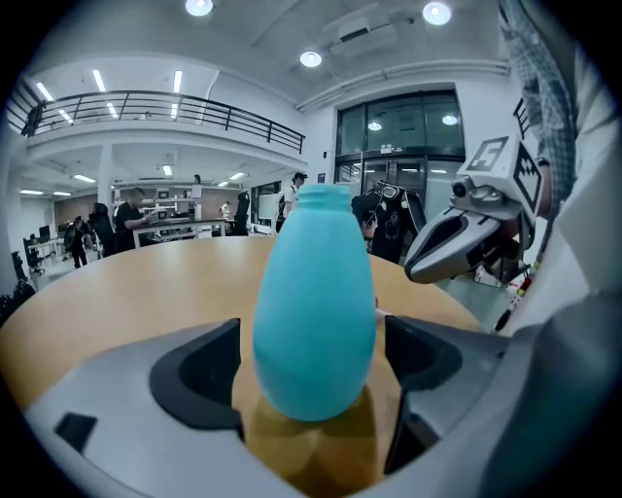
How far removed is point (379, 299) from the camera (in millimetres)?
253

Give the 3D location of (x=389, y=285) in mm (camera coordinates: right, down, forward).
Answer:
(173, 84, 307)

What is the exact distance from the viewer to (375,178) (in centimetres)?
332.5

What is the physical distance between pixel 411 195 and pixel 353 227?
1.342m

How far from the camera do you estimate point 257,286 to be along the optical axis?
0.261 metres

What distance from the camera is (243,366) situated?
10.7cm

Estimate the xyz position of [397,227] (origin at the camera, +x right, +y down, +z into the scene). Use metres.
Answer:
(0.678, -0.175, 1.091)

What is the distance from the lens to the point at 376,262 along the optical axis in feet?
1.570

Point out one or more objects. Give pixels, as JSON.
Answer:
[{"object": "spray bottle", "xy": [316, 292]}]

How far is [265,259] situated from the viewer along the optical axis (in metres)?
0.418

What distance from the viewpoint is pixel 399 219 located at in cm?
107.8

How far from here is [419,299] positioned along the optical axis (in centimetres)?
24.6
